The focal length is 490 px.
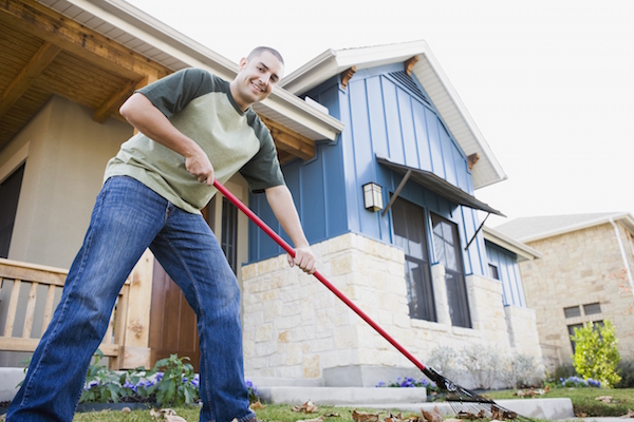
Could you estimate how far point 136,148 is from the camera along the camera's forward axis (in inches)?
70.7

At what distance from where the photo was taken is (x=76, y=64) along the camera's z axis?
492cm

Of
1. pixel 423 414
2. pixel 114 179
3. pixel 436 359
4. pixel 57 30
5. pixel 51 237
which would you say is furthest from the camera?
pixel 436 359

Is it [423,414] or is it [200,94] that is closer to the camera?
[200,94]

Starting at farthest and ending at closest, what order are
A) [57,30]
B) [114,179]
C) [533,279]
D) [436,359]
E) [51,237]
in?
[533,279] → [436,359] → [51,237] → [57,30] → [114,179]

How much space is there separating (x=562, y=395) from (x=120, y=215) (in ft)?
15.3

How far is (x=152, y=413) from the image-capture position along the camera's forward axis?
256cm

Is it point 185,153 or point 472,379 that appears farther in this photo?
point 472,379

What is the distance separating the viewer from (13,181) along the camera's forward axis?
6.02 meters

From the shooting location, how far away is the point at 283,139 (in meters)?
6.09

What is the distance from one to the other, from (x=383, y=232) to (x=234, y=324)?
4666mm

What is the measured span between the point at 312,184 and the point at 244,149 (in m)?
4.37

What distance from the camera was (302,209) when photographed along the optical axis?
640 cm

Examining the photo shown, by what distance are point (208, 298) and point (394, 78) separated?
667 cm

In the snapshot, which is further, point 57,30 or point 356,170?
point 356,170

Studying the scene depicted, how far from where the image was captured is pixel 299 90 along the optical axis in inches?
266

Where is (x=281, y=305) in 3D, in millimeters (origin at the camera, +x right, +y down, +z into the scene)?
(-433, 1158, 6039)

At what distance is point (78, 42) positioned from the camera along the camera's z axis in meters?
4.24

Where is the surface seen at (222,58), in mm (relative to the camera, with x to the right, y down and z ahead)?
(-961, -1552, 5012)

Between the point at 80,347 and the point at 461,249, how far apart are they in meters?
7.23

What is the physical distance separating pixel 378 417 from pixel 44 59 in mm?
4321

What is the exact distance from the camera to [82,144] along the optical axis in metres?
5.57

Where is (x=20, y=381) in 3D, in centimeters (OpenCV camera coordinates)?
(-173, 100, 288)
